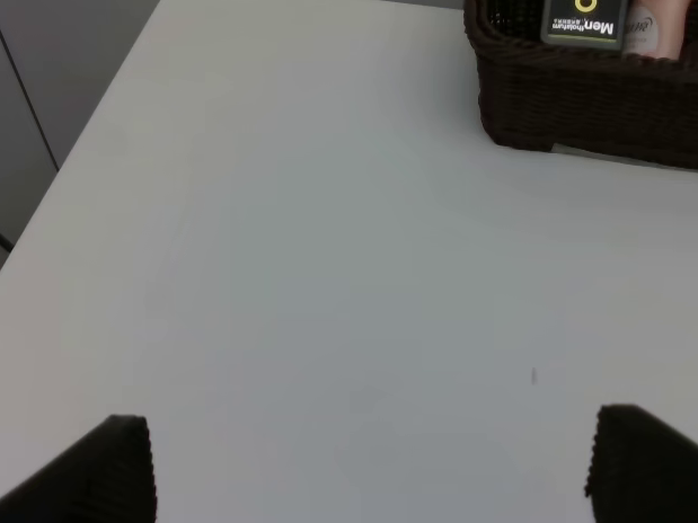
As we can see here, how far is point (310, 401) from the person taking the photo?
40.1 centimetres

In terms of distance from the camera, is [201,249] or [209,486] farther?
[201,249]

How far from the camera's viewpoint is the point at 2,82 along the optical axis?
74.9 centimetres

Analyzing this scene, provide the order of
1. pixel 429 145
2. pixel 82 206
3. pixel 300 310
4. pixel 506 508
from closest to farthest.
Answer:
pixel 506 508 < pixel 300 310 < pixel 82 206 < pixel 429 145

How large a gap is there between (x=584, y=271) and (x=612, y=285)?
0.020 meters

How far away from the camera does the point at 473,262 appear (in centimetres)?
46.6

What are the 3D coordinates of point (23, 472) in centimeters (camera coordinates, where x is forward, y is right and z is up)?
(37.3, -17.5, -11.4)

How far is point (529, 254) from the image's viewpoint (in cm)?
47.1

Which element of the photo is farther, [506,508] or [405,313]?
[405,313]

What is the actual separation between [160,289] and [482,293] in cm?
21.0

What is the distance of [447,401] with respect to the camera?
1.322 ft

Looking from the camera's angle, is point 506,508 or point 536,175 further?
point 536,175

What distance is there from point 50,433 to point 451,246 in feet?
0.901

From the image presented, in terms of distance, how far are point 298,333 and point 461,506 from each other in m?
0.140

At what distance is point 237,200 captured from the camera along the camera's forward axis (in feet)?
1.621

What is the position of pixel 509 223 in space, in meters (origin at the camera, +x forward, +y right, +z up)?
(0.487, 0.114, 0.027)

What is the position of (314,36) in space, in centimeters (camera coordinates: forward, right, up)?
(61.3, -3.1, 20.0)

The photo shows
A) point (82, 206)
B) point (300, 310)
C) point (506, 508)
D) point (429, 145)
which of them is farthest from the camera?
point (429, 145)

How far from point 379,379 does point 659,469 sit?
318 mm

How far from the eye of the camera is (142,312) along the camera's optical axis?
435 millimetres

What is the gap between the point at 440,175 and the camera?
1.688ft

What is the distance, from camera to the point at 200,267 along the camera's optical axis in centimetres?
45.7

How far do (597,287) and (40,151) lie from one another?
0.673m
